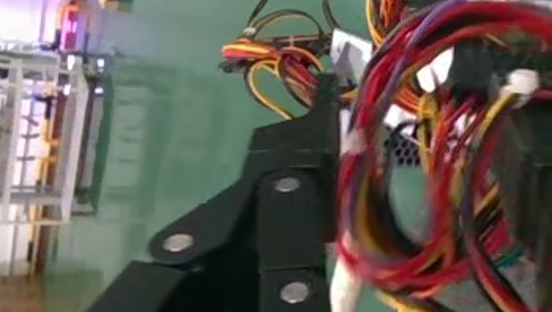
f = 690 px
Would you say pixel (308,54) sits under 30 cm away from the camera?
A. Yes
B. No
B
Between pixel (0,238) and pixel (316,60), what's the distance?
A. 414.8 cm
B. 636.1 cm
B
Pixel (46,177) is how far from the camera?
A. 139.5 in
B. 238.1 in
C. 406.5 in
B
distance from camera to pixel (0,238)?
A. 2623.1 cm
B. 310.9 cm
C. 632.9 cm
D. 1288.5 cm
C
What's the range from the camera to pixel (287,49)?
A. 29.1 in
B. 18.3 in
B
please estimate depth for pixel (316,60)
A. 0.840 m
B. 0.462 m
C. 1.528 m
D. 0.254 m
B
